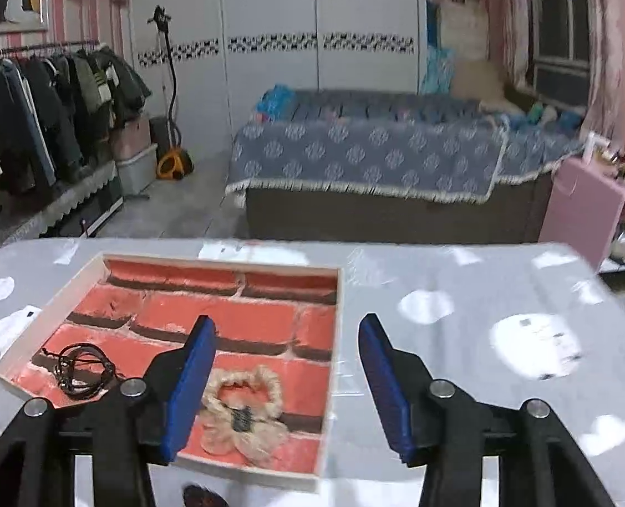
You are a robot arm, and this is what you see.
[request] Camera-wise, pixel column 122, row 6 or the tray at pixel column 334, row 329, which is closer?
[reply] the tray at pixel column 334, row 329
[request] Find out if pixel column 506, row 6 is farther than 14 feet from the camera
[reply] no
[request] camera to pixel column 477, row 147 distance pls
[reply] 4.6 feet
